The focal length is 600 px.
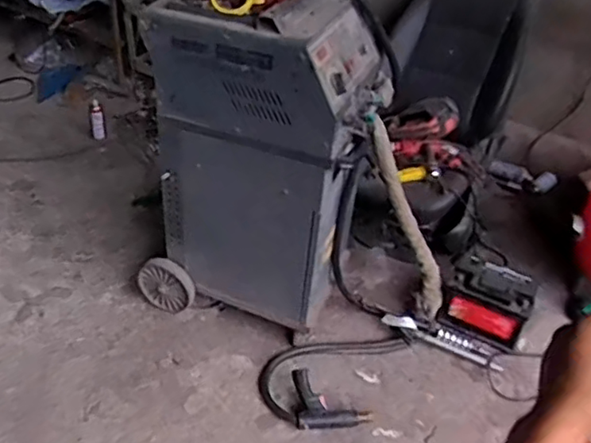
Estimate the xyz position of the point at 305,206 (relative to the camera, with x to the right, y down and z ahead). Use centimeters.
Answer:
(2.4, -3.9, 157.8)

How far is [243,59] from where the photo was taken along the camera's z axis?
1379mm

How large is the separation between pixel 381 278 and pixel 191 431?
888mm

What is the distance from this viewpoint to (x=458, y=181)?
2191mm

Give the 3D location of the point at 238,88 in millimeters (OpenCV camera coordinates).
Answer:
(-137, -320, 1431)

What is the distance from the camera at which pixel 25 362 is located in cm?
179.8

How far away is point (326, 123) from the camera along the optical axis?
1407 mm

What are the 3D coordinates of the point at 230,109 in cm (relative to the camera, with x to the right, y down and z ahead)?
(-16.1, -27.9, 147.7)

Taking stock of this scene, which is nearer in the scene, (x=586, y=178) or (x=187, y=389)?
(x=187, y=389)

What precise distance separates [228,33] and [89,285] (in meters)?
1.16

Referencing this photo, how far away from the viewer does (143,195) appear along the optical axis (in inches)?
99.96

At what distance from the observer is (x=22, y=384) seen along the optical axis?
173.7 cm

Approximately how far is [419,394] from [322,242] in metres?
0.56

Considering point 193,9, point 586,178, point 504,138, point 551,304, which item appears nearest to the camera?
point 193,9

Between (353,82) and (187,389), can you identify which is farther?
(187,389)

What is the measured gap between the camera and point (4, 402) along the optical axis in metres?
1.69

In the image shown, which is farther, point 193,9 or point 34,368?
point 34,368

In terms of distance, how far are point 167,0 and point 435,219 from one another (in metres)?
1.23

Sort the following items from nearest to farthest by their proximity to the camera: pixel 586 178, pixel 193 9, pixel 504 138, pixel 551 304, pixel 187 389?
pixel 193 9, pixel 187 389, pixel 551 304, pixel 586 178, pixel 504 138

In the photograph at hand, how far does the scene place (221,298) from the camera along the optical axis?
1922 millimetres

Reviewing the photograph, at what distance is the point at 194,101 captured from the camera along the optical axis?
59.49 inches

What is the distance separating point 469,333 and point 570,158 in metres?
1.14

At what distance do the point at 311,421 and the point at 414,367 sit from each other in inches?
15.55
